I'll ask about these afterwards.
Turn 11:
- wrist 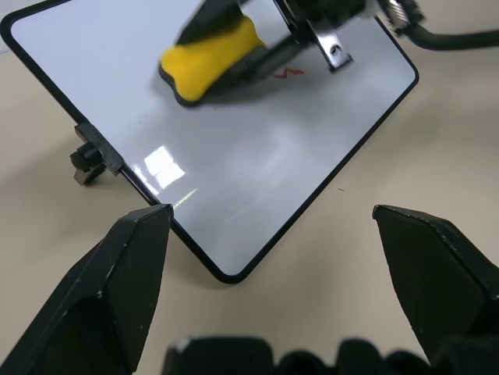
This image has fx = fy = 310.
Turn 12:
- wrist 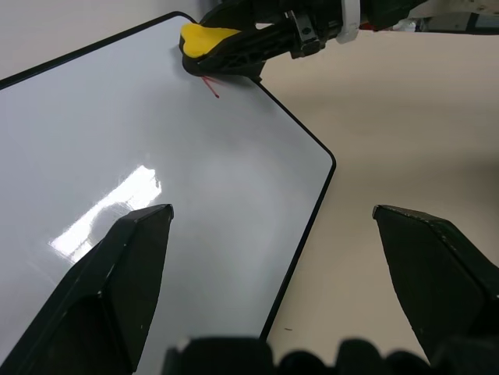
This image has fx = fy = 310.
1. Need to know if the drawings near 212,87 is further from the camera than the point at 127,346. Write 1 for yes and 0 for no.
1
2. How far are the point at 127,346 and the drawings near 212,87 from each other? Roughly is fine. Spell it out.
twenty-two centimetres
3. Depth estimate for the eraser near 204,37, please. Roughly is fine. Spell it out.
twenty-three centimetres
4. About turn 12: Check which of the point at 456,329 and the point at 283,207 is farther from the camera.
the point at 283,207
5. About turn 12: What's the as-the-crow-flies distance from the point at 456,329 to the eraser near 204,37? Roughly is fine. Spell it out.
twenty-three centimetres
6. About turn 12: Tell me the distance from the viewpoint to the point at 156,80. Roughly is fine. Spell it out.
twenty-three centimetres
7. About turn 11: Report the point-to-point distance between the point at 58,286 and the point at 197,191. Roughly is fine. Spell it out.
twelve centimetres
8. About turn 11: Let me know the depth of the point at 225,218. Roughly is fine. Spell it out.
nineteen centimetres
